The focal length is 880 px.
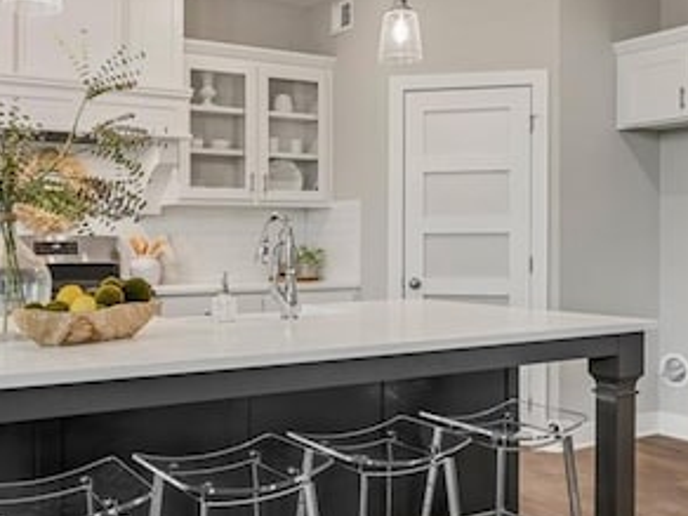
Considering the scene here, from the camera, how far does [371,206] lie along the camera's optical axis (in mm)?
5261

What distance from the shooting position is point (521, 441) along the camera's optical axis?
8.68 ft

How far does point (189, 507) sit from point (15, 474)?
0.54 meters

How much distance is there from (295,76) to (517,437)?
11.2ft

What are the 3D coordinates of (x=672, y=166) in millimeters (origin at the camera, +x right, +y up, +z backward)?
(1949, 551, -5320)

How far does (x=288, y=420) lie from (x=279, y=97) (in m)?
3.02

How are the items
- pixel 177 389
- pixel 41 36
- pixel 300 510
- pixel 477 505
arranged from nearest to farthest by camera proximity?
pixel 177 389 → pixel 300 510 → pixel 477 505 → pixel 41 36

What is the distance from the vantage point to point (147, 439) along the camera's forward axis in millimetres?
2514

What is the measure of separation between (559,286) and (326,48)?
213cm

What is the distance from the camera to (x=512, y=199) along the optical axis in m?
5.00

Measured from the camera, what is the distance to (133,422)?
2.49 m

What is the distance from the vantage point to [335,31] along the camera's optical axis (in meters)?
5.53

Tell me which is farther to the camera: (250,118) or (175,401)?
(250,118)

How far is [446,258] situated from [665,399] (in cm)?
158

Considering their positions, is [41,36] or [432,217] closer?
[41,36]

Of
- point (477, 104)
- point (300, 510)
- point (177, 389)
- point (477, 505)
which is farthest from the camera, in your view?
point (477, 104)

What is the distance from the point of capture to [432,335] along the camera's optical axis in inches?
99.4

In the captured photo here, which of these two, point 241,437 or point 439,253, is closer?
point 241,437

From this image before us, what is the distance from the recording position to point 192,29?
5414 mm

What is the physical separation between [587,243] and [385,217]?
115 cm

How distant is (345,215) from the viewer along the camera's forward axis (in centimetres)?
547

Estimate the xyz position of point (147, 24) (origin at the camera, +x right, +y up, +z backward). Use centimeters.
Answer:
(-106, 125, -462)

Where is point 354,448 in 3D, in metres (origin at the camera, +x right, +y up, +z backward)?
(0.03, -0.59, -2.74)
